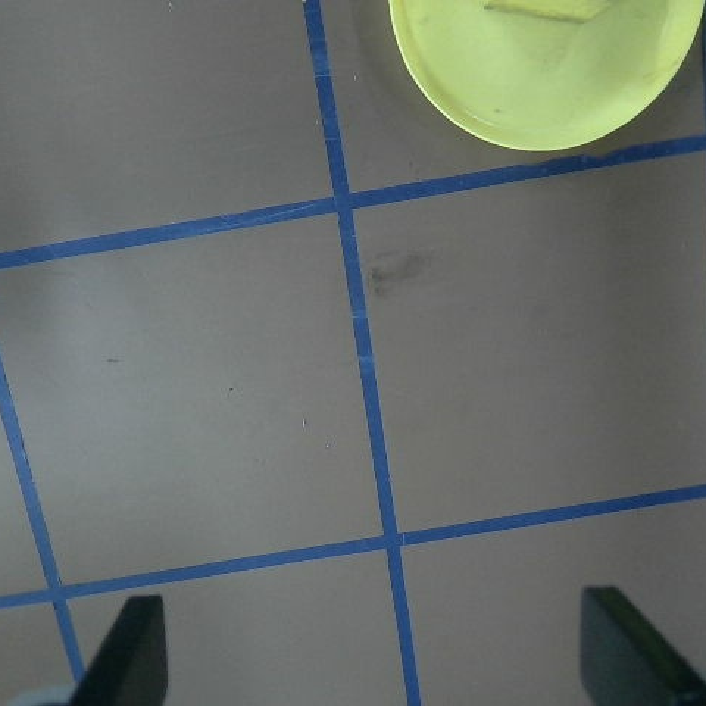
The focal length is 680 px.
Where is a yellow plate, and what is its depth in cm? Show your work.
Position in the image: (527, 81)
Endpoints: (411, 75), (674, 75)
Span in the image = 674 - 411 = 263 px
Actual span ~ 15.7 cm
Distance from the camera = focal length * actual span / span in the image = 680 * 15.7 / 263 = 40.6 cm
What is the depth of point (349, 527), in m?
0.48
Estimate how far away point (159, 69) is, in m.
0.41
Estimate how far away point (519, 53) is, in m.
0.41
